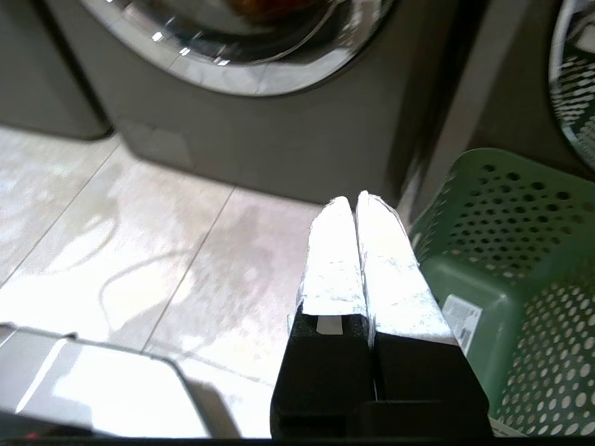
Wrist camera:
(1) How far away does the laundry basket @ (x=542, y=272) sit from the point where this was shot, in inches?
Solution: roughly 27.4 inches
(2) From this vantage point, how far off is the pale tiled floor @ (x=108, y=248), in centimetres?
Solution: roughly 87.4 centimetres
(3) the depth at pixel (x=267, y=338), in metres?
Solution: roughly 0.757 metres
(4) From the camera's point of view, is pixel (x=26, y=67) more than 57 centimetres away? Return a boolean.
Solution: true
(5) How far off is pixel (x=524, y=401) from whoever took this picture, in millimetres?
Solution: roughly 589 millimetres
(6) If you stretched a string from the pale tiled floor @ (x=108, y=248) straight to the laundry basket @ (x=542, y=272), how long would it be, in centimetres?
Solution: roughly 86.1 centimetres
